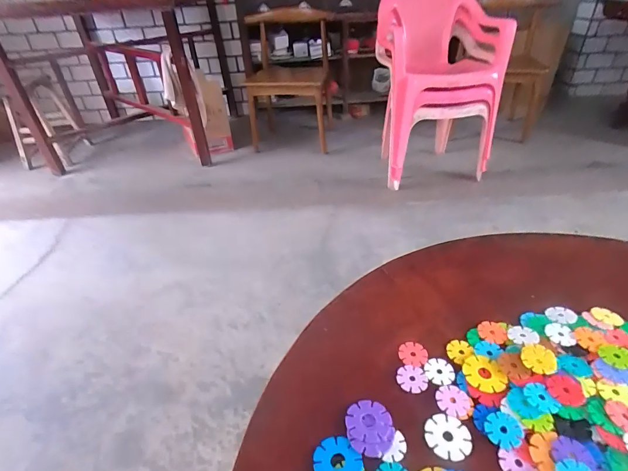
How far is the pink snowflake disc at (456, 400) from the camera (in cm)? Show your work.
Edges: (436, 390), (471, 414)
Physical span: about 4.3 cm
Span in the image = sqrt((471 - 436)^2 + (414 - 390)^2) = 42 px
Focal length: about 360 px
Distance from the camera = focal length * physical span / span in the image = 360 * 4.3 / 42 = 36.9 cm
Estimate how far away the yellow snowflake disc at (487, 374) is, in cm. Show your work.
Edges: (463, 362), (506, 387)
Physical span: about 5.4 cm
Span in the image = sqrt((506 - 463)^2 + (387 - 362)^2) = 50 px
Distance from the camera = focal length * physical span / span in the image = 360 * 5.4 / 50 = 38.9 cm
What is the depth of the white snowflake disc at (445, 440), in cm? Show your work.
Edges: (424, 437), (471, 437)
Physical span: about 4.5 cm
Span in the image = 471 - 424 = 47 px
Distance from the camera = focal length * physical span / span in the image = 360 * 4.5 / 47 = 34.5 cm
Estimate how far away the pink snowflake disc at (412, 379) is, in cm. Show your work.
Edges: (396, 380), (428, 380)
Physical span: about 3.5 cm
Span in the image = 428 - 396 = 32 px
Distance from the camera = focal length * physical span / span in the image = 360 * 3.5 / 32 = 39.4 cm
